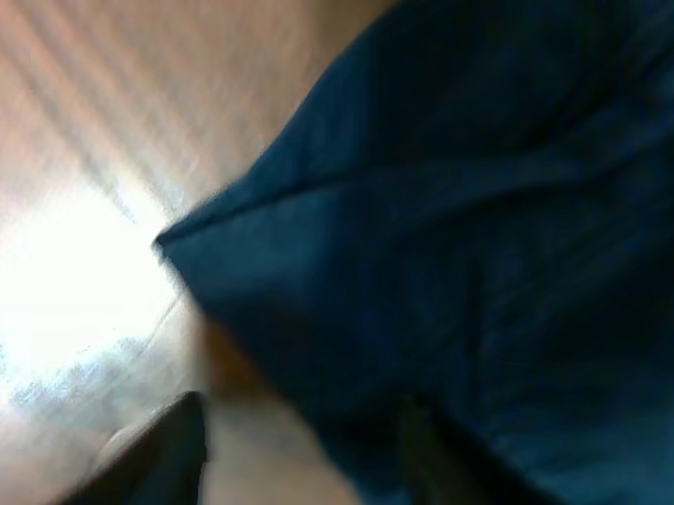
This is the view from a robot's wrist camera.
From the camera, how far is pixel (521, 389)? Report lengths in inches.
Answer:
Approx. 4.3 inches
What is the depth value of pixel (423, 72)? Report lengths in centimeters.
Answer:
Approx. 9.5 centimeters
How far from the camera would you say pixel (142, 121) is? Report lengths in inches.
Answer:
Approx. 3.6 inches
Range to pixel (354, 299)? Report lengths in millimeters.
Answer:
Approx. 100 millimeters
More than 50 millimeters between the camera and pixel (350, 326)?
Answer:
Yes
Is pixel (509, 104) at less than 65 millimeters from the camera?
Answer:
No
